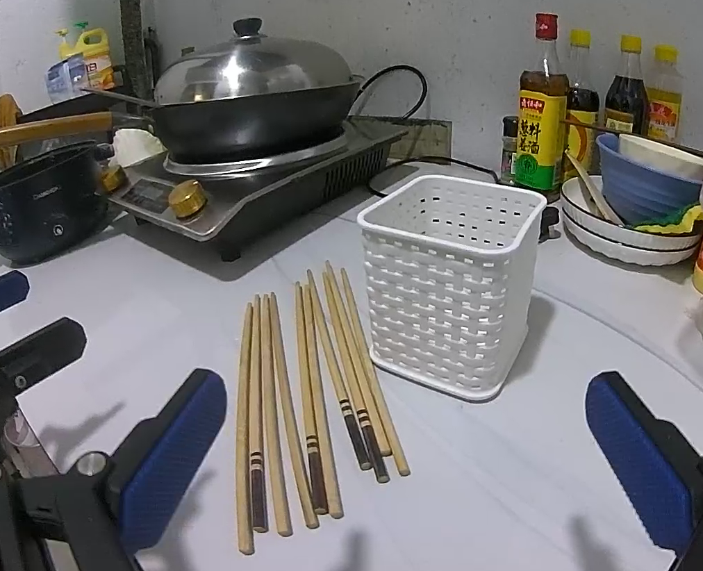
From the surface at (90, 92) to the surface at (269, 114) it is 31.3 inches.
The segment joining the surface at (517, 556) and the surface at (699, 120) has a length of 24.6 inches.
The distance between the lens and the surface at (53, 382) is 12.2 inches.
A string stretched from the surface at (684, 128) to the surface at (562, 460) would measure 21.5 inches.
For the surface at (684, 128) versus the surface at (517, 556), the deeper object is the surface at (684, 128).
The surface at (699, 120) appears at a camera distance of 17.1 inches.
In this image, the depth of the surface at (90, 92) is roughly 34.7 inches.
